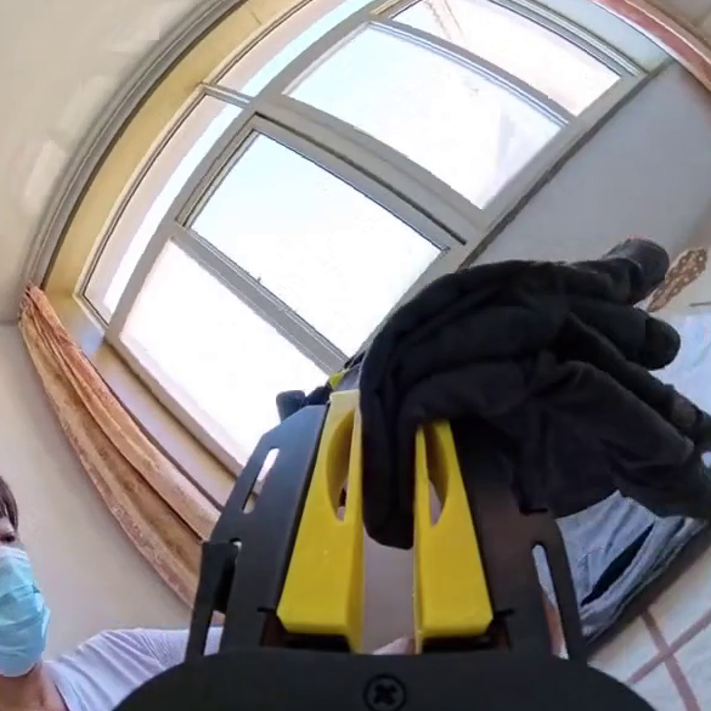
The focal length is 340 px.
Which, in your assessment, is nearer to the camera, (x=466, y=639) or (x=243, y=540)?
(x=466, y=639)

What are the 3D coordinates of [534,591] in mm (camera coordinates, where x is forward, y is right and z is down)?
(51, 36, 46)

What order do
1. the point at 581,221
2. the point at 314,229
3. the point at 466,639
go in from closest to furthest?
the point at 466,639 → the point at 581,221 → the point at 314,229

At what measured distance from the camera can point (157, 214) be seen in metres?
1.70

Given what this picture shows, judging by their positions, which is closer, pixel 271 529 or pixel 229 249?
pixel 271 529

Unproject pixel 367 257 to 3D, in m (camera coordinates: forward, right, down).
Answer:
(1.390, 0.044, -0.404)

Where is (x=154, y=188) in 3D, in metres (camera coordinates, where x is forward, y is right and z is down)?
(1.683, -1.123, -0.986)

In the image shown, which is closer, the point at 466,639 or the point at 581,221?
the point at 466,639

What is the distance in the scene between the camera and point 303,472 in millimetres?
86

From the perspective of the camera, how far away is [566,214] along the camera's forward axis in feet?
3.23

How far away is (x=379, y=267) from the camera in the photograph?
1.38m

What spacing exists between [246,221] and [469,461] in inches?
66.65

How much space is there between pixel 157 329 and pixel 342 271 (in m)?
1.10

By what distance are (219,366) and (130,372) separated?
67.2 centimetres

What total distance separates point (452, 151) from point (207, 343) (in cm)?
139.4

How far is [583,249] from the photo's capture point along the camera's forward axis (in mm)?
952

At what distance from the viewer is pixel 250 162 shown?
1.50 metres

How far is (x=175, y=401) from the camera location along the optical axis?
164.1 cm

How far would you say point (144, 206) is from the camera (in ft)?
5.64

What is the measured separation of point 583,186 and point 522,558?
1.34m

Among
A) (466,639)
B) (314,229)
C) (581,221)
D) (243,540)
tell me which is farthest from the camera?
(314,229)

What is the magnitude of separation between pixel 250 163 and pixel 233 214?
25.8 centimetres

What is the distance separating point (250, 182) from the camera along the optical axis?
1.52 meters
